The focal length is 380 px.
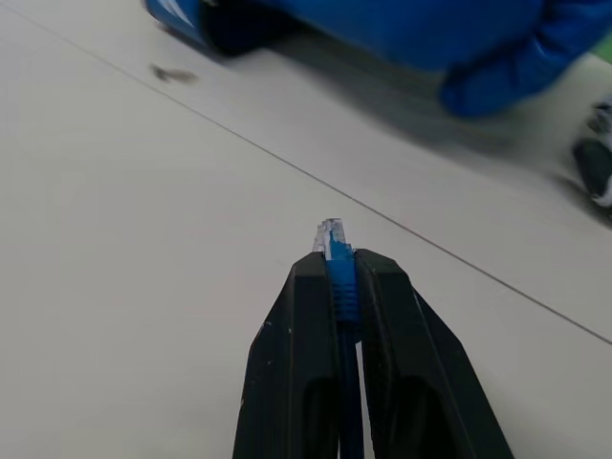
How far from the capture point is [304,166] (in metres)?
0.205

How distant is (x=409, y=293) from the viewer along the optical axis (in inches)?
2.85

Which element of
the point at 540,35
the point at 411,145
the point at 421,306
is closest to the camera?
the point at 421,306

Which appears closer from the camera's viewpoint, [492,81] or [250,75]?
[492,81]

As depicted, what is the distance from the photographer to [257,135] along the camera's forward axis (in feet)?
0.711

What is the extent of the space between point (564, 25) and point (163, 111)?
0.205 m

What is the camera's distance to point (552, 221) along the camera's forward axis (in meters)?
0.199

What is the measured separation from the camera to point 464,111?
8.41 inches

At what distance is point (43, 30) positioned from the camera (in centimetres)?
27.0

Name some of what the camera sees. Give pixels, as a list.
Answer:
- clear plug (332, 232)

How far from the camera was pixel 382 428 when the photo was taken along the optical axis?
6.5 centimetres

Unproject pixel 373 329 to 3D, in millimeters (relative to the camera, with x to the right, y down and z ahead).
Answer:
(13, 19, 70)

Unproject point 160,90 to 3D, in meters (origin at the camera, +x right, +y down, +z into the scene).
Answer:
(-0.088, -0.087, 0.235)

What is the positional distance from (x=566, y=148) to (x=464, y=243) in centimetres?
12.0

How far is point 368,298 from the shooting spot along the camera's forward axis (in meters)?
0.074

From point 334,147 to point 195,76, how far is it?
10.8 cm

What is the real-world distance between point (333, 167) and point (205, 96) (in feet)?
0.316

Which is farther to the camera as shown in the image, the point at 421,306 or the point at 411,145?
the point at 411,145
